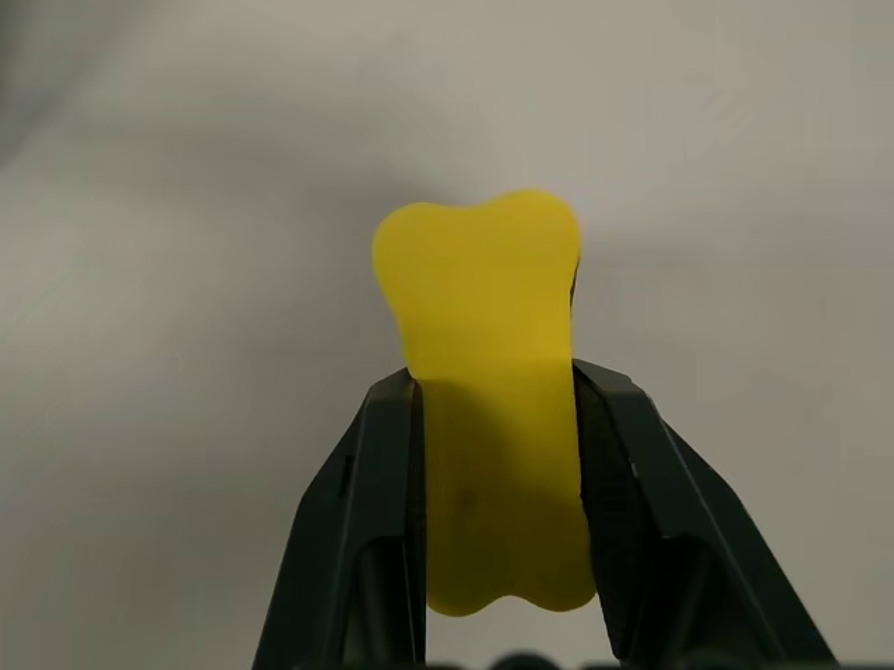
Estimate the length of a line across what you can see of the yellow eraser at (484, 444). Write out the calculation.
Physical span ≈ 6.3 cm
Edge pixels: (474, 206), (491, 601)
Span in pixels = sqrt((491 - 474)^2 + (601 - 206)^2) = 395 px
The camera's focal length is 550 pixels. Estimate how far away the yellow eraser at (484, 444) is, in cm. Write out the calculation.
Distance from the camera = focal length * physical span / span in pixels = 550 * 6.3 / 395 = 8.8 cm
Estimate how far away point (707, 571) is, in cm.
6.0
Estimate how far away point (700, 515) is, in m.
0.062
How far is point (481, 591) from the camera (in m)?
0.085
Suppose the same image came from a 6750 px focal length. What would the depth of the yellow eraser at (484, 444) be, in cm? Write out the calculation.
Distance from the camera = focal length * physical span / span in pixels = 6750 * 6.3 / 395 = 107.7 cm
